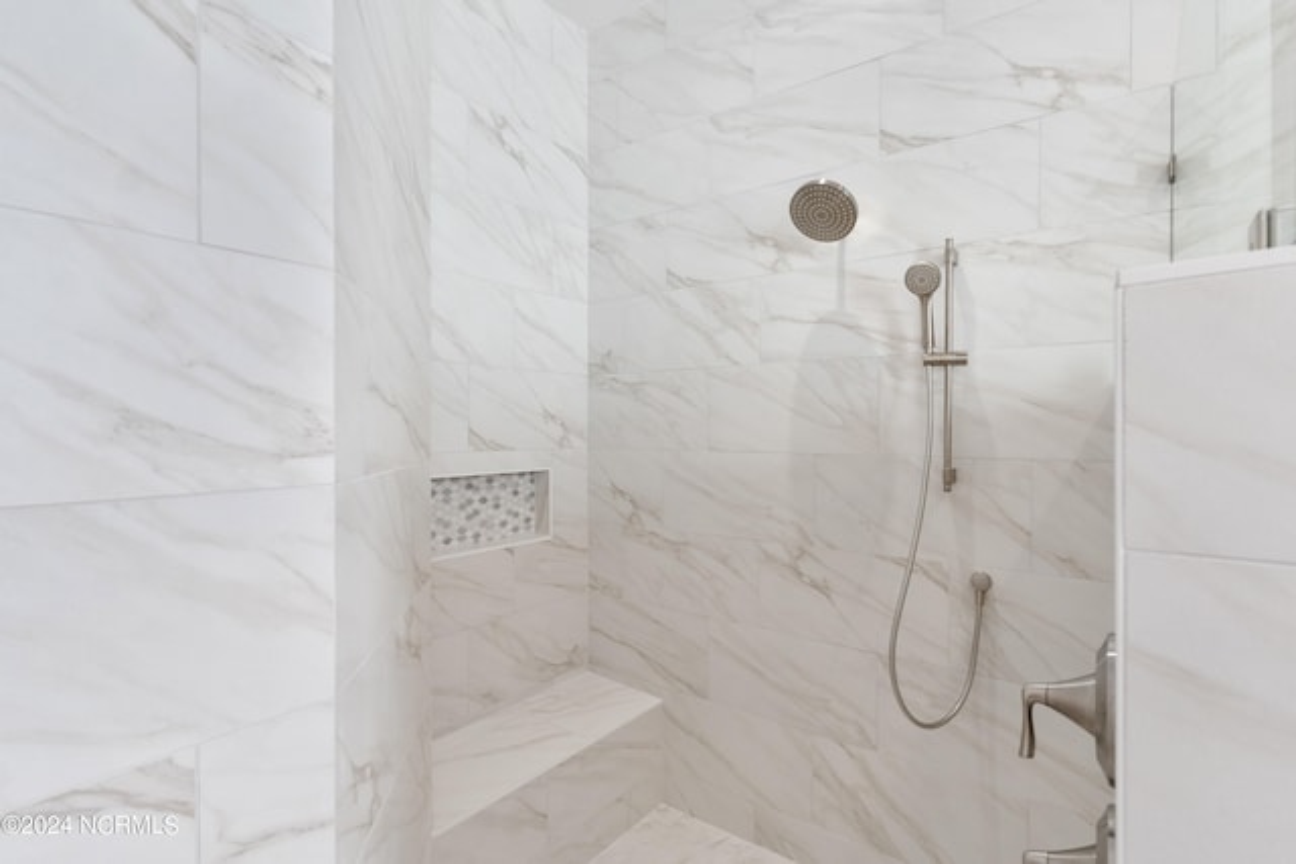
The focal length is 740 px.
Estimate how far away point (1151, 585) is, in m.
0.903
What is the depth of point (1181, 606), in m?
0.887
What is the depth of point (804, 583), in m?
2.230
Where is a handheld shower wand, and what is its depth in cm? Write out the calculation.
Location: (924, 294)
Endpoints: (920, 262), (930, 353)
Size in the image = √((930 − 920)² + (353 − 262)²) = 92 px
Real size ≈ 23.7 cm
Depth = focal length × real size / size in the image = 740 × 23.7 / 92 = 190.6 cm
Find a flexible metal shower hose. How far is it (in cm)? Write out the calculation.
Location: (904, 593)
Endpoints: (928, 367), (932, 727)
Size in the image = √((932 − 928)² + (727 − 367)²) = 360 px
Real size ≈ 98.1 cm
Depth = focal length × real size / size in the image = 740 × 98.1 / 360 = 201.7 cm
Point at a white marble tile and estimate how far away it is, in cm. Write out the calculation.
Location: (1013, 405)
Endpoints: (881, 411), (1110, 399)
Size in the image = √((1110 − 881)² + (411 − 399)²) = 229 px
Real size ≈ 57.8 cm
Depth = focal length × real size / size in the image = 740 × 57.8 / 229 = 186.8 cm
